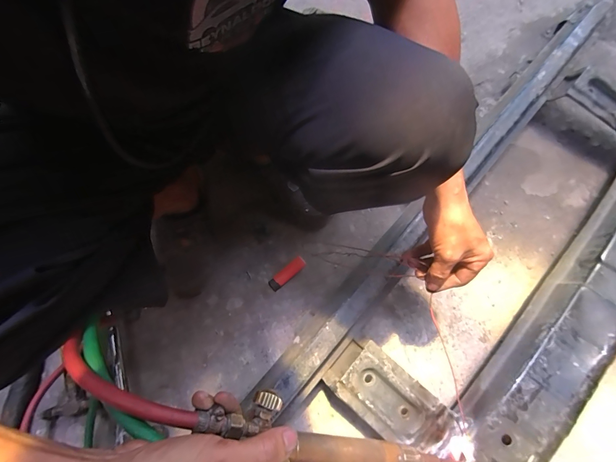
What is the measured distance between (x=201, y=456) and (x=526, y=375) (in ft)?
1.47

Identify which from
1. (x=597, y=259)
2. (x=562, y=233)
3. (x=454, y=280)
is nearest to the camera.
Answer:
(x=454, y=280)

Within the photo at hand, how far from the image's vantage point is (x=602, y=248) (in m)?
0.49

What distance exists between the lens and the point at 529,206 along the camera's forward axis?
0.61 m

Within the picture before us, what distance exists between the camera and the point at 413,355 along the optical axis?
55.0cm

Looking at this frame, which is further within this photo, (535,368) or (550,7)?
(550,7)

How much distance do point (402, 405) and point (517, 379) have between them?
16.5 centimetres

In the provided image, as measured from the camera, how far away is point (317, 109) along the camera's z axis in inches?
10.64

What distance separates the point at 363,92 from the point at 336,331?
35.0 cm

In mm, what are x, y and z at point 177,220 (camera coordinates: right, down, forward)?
(-235, -19, 556)

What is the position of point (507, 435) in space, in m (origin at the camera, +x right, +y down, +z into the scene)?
(0.270, 0.277, 0.419)

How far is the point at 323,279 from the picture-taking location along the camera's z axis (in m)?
0.59

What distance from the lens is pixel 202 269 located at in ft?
1.99

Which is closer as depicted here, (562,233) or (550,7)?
(562,233)

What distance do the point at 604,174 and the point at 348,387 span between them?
657 millimetres

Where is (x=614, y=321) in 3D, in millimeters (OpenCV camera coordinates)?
(437, 130, 442)

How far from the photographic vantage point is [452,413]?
44.6cm

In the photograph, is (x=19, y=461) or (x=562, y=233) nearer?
(x=19, y=461)

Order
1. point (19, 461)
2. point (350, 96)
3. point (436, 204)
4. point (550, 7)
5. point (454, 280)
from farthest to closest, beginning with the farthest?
point (550, 7)
point (454, 280)
point (436, 204)
point (350, 96)
point (19, 461)

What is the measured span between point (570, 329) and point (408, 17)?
1.552 feet

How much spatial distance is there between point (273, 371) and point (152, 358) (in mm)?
240

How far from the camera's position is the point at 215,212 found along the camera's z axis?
24.35 inches

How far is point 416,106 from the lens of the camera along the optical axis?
230 mm
